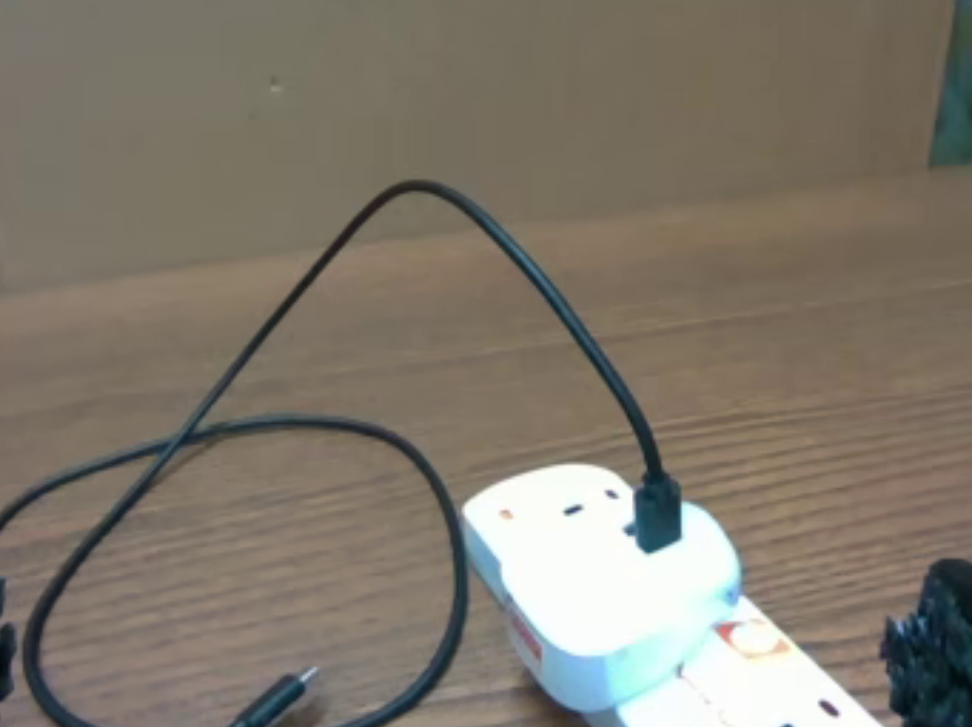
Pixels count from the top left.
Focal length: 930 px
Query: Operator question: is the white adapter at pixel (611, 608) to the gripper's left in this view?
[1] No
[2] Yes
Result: 1
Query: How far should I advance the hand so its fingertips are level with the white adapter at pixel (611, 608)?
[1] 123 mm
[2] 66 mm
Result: 1
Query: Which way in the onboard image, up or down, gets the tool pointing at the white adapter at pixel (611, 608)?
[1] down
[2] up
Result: 1
